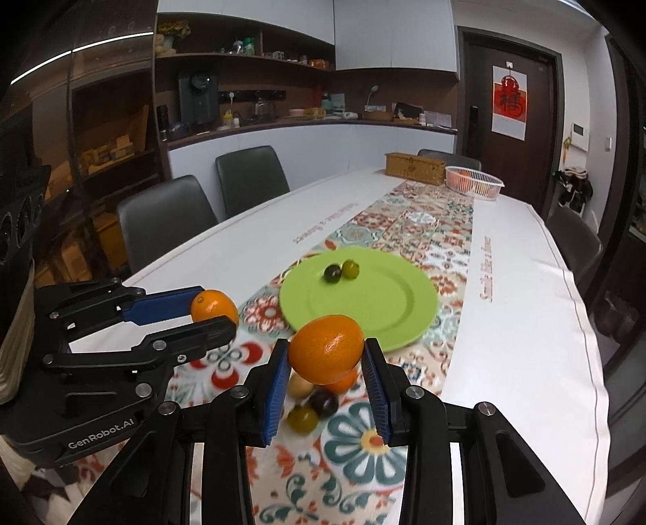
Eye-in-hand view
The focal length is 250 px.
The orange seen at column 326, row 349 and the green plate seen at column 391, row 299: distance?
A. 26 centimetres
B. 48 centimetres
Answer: A
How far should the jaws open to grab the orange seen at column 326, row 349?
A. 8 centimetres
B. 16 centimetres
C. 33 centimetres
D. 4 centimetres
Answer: D
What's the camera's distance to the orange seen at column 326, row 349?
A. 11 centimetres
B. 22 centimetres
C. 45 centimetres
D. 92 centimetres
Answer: A
